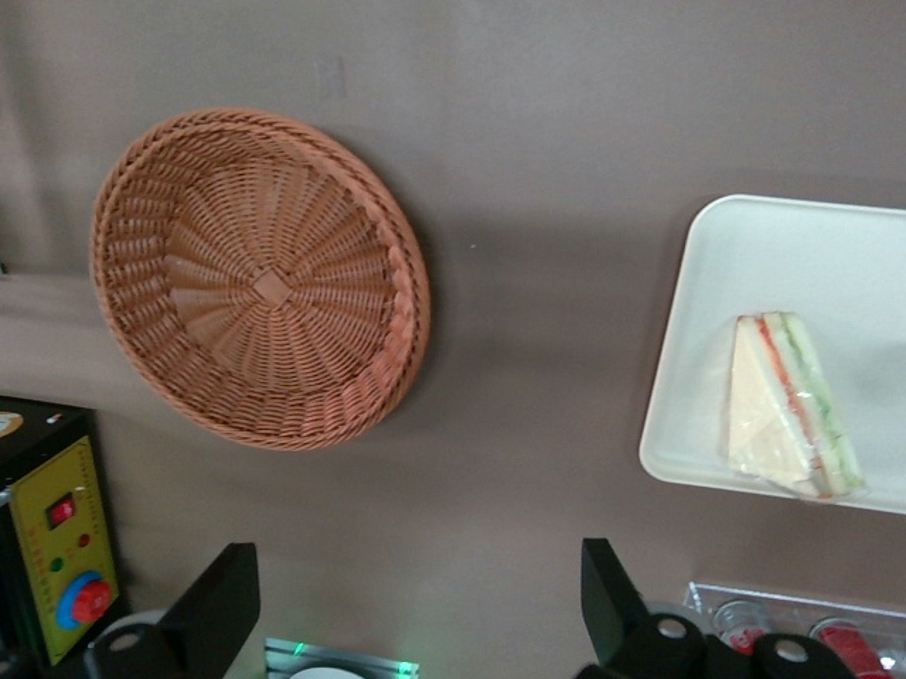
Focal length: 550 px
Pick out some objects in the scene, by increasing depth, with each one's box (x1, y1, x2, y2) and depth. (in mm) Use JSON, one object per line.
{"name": "wrapped sandwich", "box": [728, 313, 865, 501], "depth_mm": 417}
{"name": "white tray", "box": [640, 195, 906, 513], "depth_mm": 438}
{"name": "round wicker basket", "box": [92, 109, 430, 450], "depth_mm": 506}
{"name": "clear plastic container", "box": [684, 581, 906, 678], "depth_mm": 548}
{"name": "yellow black control box", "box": [0, 396, 126, 666], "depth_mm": 565}

